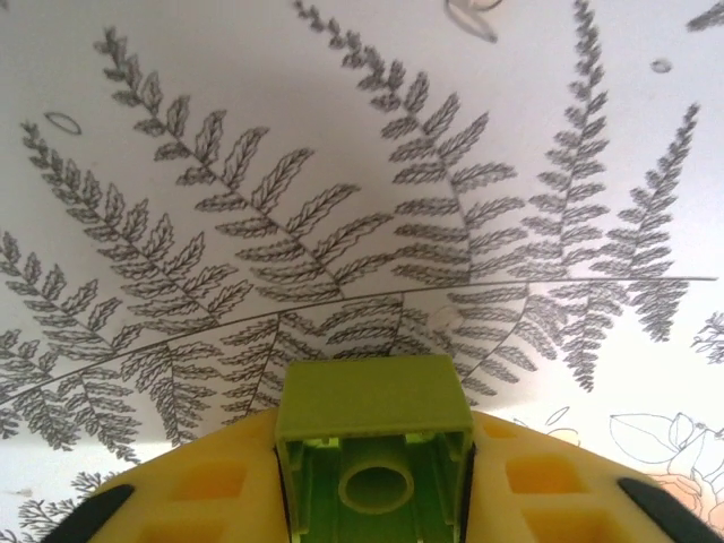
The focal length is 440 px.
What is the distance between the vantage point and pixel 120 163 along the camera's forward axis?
7.2cm

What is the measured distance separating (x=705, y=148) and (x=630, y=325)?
0.037 meters

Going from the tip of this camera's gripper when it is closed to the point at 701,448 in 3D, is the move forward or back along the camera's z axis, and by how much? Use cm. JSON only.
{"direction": "forward", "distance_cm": 1.9}

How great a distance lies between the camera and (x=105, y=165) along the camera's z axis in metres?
0.072

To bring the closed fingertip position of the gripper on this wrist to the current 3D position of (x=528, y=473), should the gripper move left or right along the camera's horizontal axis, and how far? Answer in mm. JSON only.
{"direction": "right", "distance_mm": 24}

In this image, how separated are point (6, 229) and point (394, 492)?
84 millimetres

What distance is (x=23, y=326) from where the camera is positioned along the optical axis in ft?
0.271

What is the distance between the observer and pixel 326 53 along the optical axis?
6.8 cm

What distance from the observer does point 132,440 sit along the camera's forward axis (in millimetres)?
96

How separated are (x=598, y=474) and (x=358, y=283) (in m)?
0.049

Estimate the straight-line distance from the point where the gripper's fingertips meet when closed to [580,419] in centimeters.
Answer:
5.1

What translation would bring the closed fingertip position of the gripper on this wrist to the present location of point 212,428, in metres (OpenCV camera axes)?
(-0.036, 0.000, 0.003)

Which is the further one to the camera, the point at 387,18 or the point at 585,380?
the point at 585,380

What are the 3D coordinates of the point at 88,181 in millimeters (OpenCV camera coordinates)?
(-46, -15, 73)

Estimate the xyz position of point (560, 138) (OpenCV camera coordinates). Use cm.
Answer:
(3.4, -2.3, 7.6)

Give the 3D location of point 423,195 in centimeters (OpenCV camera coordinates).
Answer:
(1.0, -1.4, 7.8)

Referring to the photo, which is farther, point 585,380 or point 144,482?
point 585,380

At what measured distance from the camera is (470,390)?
0.098 meters

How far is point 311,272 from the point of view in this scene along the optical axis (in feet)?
0.272

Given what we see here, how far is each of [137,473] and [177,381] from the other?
27 millimetres

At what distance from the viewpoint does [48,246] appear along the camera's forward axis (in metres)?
0.077

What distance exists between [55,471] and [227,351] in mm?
52

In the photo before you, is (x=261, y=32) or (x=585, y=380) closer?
(x=261, y=32)

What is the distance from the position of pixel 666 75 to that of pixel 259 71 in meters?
0.067

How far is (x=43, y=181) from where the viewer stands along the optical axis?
7.2 cm
